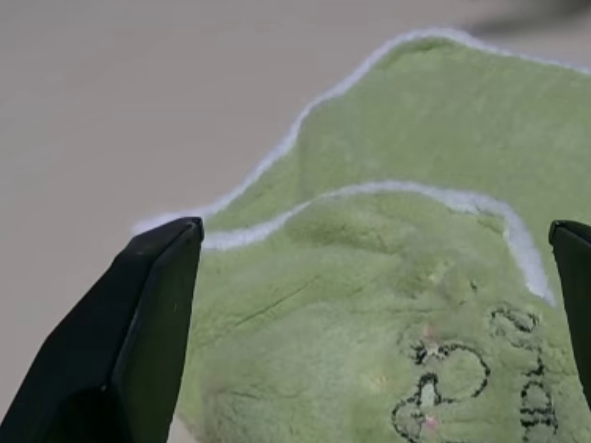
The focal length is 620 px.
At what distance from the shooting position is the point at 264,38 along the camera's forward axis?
1.519 ft

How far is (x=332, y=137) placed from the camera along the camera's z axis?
13.71 inches

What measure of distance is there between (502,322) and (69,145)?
31.1 cm

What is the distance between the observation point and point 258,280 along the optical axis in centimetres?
27.4

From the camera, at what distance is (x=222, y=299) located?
0.899ft

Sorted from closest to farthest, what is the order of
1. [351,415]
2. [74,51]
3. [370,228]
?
1. [351,415]
2. [370,228]
3. [74,51]

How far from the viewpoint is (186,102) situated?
16.26 inches

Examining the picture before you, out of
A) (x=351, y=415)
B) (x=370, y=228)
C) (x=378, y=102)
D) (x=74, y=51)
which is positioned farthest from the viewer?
(x=74, y=51)

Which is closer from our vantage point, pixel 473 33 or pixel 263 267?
pixel 263 267

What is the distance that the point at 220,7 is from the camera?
1.703ft

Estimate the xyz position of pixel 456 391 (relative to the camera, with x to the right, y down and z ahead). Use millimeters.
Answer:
(45, 48, 176)

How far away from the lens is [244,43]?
0.462 metres

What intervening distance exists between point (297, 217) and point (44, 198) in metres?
0.163

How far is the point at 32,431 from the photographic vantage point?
0.234ft

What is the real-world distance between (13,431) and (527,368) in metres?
0.141

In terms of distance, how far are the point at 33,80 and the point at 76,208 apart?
0.597 ft

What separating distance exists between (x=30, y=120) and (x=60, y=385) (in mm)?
400

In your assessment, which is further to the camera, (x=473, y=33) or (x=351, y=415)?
(x=473, y=33)

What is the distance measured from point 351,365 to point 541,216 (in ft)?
0.468

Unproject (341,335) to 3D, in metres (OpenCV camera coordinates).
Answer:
(0.014, 0.036, 0.197)

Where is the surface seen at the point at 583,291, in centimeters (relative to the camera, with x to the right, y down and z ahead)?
(4.8, 1.2, 10.2)

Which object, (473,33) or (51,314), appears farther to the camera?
(473,33)

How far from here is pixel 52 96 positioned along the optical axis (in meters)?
0.453
